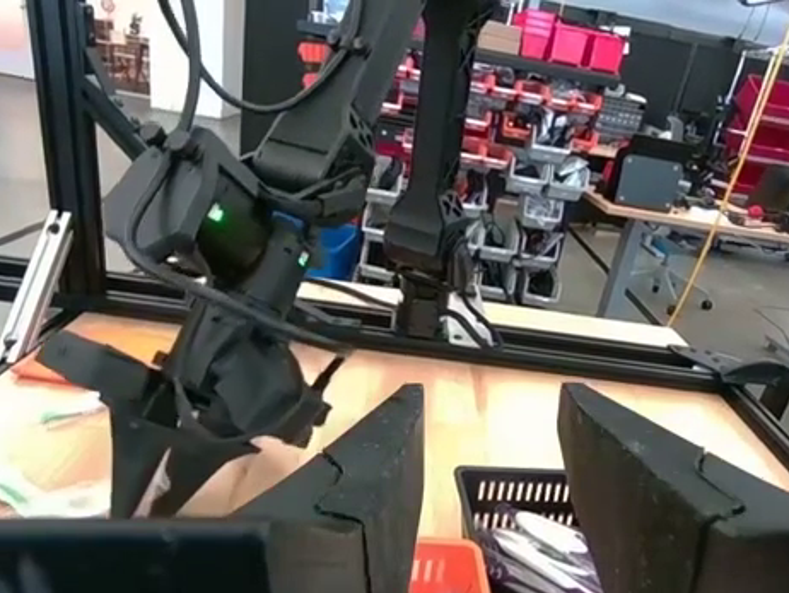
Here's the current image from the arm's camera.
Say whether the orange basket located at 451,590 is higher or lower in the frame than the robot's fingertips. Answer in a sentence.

In the frame, the orange basket located at 451,590 appears lower than the robot's fingertips.

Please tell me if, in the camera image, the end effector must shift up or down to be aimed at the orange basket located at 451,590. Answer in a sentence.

It's down.

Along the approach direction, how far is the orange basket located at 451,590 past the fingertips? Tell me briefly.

Estimated 13.6 cm.

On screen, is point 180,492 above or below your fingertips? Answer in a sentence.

In the picture, point 180,492 is below the fingertips.

